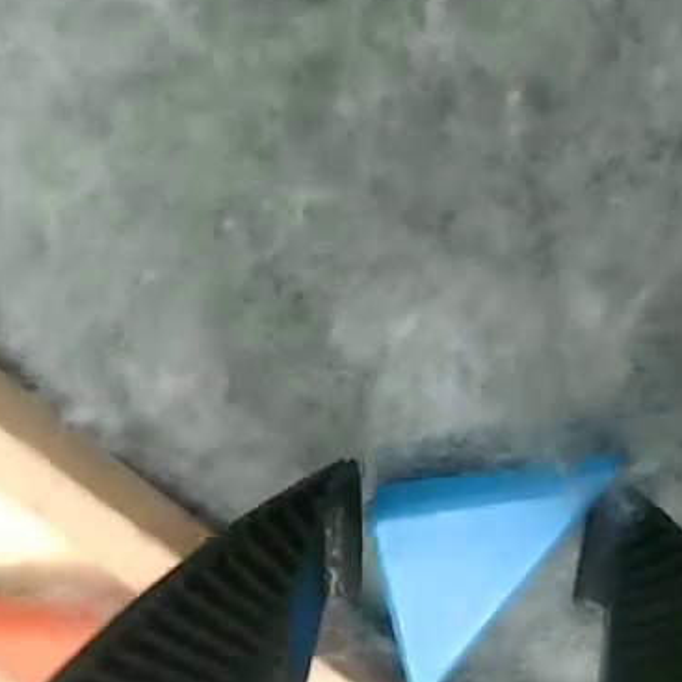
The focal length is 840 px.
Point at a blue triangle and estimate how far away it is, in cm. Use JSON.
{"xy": [463, 554], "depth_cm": 11.8}
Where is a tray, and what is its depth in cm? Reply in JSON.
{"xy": [19, 411], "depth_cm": 11.7}
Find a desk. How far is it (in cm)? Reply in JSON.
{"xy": [556, 157], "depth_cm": 10.2}
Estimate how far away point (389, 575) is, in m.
0.120
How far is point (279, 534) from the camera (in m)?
0.109
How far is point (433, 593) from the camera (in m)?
0.121
